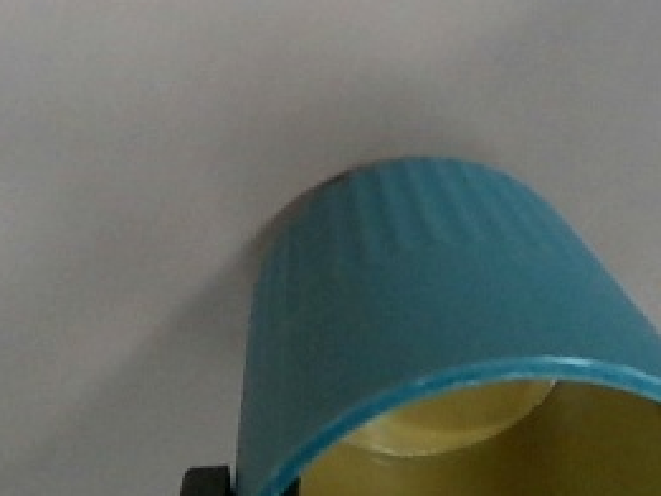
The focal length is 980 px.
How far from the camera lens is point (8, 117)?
20.3 cm

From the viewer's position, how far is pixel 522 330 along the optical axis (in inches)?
5.22

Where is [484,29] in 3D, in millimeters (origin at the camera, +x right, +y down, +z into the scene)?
(33, -47, 206)

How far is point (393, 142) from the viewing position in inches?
8.43

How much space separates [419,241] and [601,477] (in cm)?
6.6

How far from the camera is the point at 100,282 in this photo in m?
0.22

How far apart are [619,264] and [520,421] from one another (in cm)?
4.3

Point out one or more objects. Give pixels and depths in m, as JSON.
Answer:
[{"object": "cup", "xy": [515, 441], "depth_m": 0.222}]

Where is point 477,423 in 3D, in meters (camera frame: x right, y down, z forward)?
(0.033, 0.039, 0.225)

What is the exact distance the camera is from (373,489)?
0.708ft

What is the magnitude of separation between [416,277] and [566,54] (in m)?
0.08

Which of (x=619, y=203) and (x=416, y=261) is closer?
(x=416, y=261)

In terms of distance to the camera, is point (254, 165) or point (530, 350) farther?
point (254, 165)

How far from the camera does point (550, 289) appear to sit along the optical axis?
0.482ft

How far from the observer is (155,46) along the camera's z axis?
202mm

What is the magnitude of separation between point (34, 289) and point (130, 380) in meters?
0.03

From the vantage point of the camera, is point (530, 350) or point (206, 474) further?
point (206, 474)

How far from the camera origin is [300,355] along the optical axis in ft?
0.48
